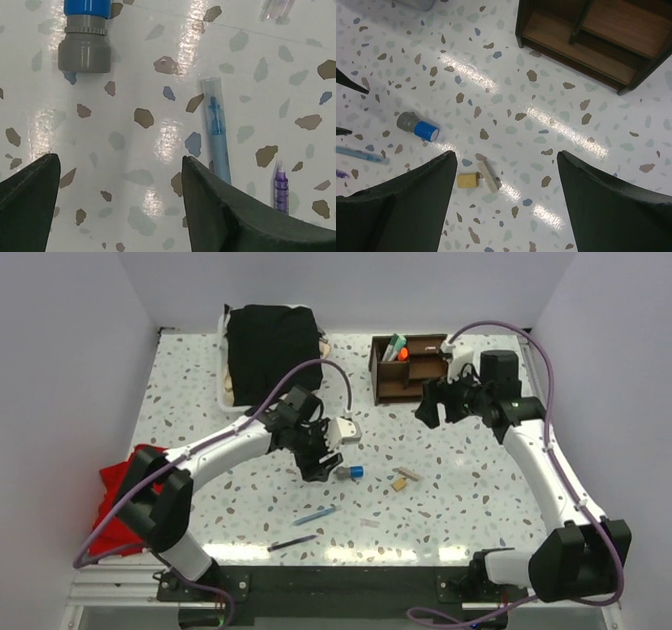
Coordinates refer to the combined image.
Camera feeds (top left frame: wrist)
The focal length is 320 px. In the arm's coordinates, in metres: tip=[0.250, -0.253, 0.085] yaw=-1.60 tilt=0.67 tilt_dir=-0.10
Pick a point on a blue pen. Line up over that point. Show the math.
Blue pen: pixel (217, 131)
Where the gripper would land: (117, 124)
Error right in the picture ≈ 0.069 m
Error up in the picture ≈ -0.003 m
Picture right, in the arm's axes = (cos(yaw), sin(yaw)) = (cos(-1.60), sin(-1.60)) = (-0.029, -1.000)
Picture up, in the arm's axes = (-sin(yaw), cos(yaw)) = (1.000, -0.029)
Move = error right · picture right + error up · picture up = 0.069 · (-0.029, -1.000) + (-0.003) · (1.000, -0.029) = (-0.005, -0.069) m
New position = tip + move = (0.250, -0.253) + (-0.005, -0.069) = (0.245, -0.322) m
Distance to move = √((-0.005)² + (-0.069)²) = 0.069 m
Already lined up (within 0.02 m)? 0.069 ≥ 0.02, so no
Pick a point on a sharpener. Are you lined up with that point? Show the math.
Sharpener: pixel (85, 17)
Where the gripper would land: (117, 124)
Error right in the picture ≈ -0.019 m
Error up in the picture ≈ 0.069 m
Picture right, in the arm's axes = (cos(yaw), sin(yaw)) = (cos(-1.60), sin(-1.60)) = (-0.029, -1.000)
Picture up, in the arm's axes = (-sin(yaw), cos(yaw)) = (1.000, -0.029)
Move = error right · picture right + error up · picture up = -0.019 · (-0.029, -1.000) + 0.069 · (1.000, -0.029) = (0.070, 0.017) m
New position = tip + move = (0.250, -0.253) + (0.070, 0.017) = (0.320, -0.236) m
Distance to move = √(0.070² + 0.017²) = 0.072 m
Lined up (within 0.02 m)? 0.072 ≥ 0.02, so no
